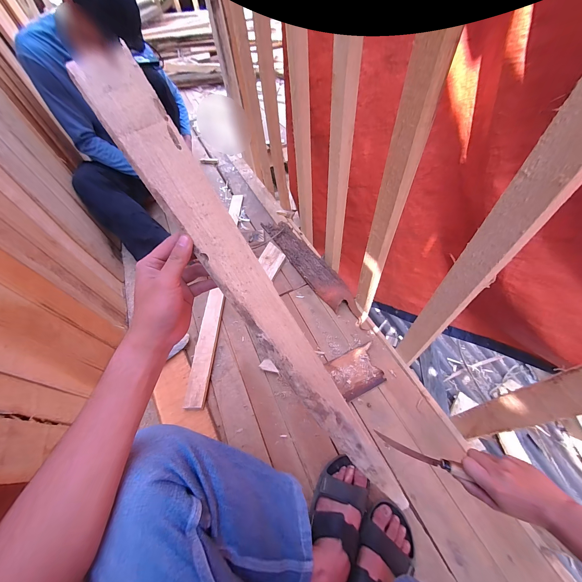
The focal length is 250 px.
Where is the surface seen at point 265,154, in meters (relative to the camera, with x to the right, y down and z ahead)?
(-0.113, -0.613, 1.106)

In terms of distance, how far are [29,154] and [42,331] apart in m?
0.59

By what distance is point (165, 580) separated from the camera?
9.78 inches

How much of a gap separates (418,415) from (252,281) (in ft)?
1.90

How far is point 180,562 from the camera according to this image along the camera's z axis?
0.26 m

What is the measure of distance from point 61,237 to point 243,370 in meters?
0.65

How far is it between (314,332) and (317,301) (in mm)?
113

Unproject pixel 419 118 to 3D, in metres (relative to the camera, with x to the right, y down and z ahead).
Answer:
(0.190, -0.254, 0.365)

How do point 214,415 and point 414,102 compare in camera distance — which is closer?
point 414,102

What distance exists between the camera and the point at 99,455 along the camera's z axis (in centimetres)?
23.0

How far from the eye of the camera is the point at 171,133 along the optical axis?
0.25 meters

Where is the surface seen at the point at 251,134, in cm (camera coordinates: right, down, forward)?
(-18.3, -71.8, 113.1)

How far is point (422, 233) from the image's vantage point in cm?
101.1

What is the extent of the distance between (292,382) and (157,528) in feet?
0.69

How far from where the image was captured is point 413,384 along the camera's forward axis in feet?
2.17

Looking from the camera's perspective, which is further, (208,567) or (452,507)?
(452,507)

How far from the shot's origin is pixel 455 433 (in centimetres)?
59.7

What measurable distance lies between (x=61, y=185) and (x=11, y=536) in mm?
973

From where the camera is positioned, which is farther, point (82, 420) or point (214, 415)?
point (214, 415)

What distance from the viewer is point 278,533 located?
14.71 inches

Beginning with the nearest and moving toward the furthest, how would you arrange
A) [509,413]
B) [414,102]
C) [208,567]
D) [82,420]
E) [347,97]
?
[82,420] < [208,567] < [414,102] < [509,413] < [347,97]

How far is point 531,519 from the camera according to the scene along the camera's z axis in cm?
34.3

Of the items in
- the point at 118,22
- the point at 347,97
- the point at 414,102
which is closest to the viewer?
the point at 414,102
